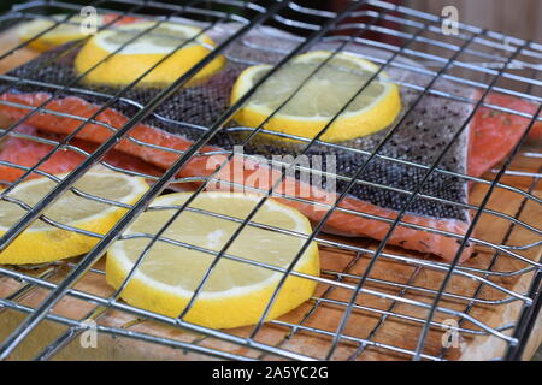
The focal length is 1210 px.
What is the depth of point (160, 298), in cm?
33.0
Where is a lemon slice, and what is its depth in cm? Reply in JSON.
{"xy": [227, 277], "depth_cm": 33.5}
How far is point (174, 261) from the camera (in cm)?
34.2
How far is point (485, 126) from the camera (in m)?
0.43
